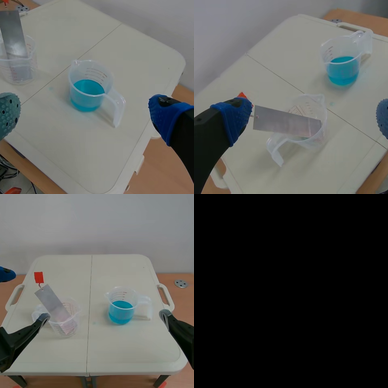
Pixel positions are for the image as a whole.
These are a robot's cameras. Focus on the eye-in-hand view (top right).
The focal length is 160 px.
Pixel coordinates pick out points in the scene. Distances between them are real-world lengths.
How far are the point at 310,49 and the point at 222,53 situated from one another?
41.0 centimetres

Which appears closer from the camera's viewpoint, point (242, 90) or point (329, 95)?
point (329, 95)

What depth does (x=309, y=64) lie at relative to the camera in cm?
46.0

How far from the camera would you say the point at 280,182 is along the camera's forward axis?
1.011ft

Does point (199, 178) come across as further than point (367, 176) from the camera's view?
No

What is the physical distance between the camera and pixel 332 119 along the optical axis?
344mm

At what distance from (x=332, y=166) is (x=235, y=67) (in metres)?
0.455

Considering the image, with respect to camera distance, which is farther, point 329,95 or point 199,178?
point 329,95

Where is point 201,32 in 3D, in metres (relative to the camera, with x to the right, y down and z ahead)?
(-0.335, -0.242, 0.610)

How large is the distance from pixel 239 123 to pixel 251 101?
36.6 centimetres

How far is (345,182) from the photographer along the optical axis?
0.892ft

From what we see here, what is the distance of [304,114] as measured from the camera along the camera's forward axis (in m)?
0.340

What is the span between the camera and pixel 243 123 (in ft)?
0.345

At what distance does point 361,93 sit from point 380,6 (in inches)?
55.44

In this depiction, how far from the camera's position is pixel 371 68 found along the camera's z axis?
1.252 ft

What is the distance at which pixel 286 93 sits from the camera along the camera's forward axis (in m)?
0.429

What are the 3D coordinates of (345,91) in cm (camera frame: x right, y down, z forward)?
(12.9, -1.4, 37.2)
